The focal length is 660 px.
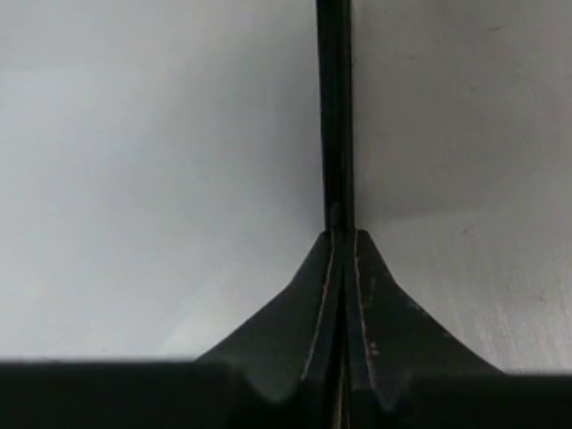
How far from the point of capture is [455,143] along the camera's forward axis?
134 mm

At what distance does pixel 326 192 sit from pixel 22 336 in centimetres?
13.0

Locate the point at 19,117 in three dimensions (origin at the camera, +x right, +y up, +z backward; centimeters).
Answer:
(-7.0, 2.6, -18.1)

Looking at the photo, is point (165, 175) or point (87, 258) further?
point (87, 258)

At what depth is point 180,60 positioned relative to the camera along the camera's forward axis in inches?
5.97

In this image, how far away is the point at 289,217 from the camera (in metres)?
0.160

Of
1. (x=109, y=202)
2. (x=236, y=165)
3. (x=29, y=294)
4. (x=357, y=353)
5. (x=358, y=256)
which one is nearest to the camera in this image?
(x=357, y=353)

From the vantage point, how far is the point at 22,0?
0.532 ft

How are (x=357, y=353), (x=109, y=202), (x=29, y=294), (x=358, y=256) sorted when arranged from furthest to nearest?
(x=29, y=294) → (x=109, y=202) → (x=358, y=256) → (x=357, y=353)

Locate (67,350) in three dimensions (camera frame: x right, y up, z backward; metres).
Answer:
(-0.070, -0.043, -0.222)

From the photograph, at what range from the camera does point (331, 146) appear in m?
0.146

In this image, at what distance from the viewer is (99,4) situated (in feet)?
0.504

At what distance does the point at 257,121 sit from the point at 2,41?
71mm

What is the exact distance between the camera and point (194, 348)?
0.197 meters

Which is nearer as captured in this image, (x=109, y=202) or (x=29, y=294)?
(x=109, y=202)

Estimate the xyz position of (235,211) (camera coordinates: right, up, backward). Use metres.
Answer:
(-0.012, 0.001, -0.166)

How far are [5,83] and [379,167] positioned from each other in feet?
0.333

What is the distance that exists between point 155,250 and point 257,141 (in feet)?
0.161

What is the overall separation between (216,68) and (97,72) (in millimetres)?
33

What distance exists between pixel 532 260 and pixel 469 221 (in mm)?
16

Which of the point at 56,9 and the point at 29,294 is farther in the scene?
the point at 29,294

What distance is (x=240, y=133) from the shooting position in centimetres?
15.4

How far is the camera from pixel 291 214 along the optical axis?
0.159 meters
